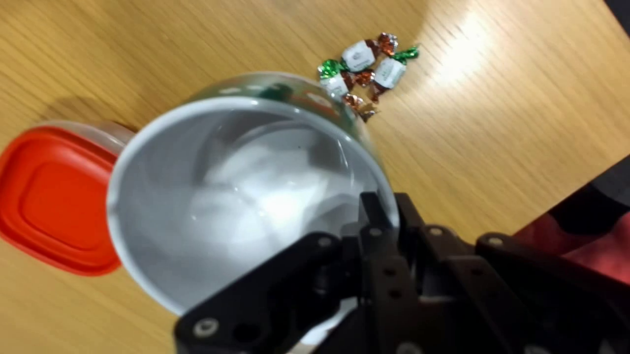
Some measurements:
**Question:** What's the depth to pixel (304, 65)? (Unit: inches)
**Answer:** Depth: 11.9in.

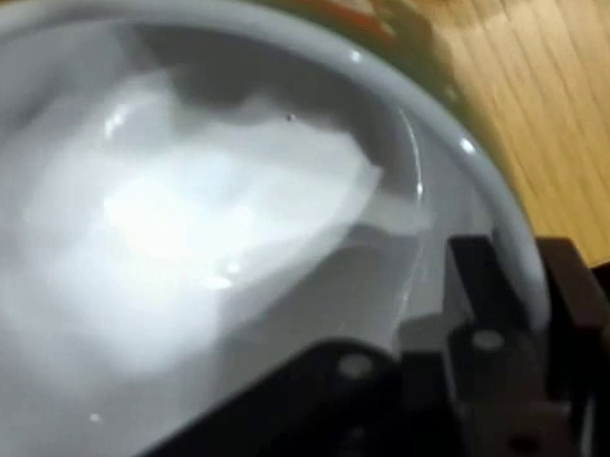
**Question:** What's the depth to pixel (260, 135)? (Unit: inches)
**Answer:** Depth: 8.1in.

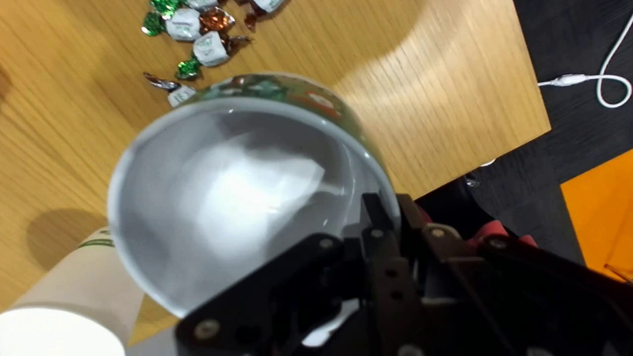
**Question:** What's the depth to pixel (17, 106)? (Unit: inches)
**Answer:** Depth: 10.6in.

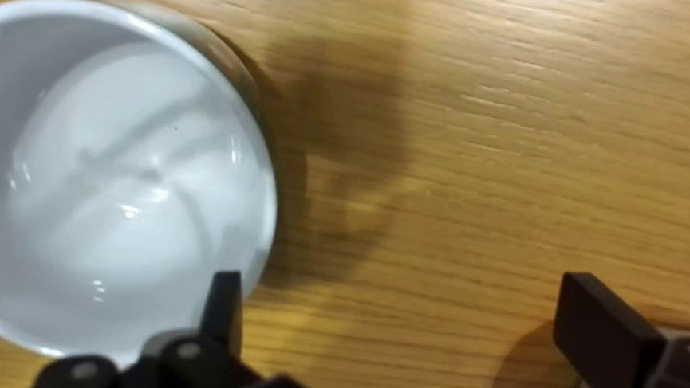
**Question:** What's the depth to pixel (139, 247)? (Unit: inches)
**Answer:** Depth: 9.7in.

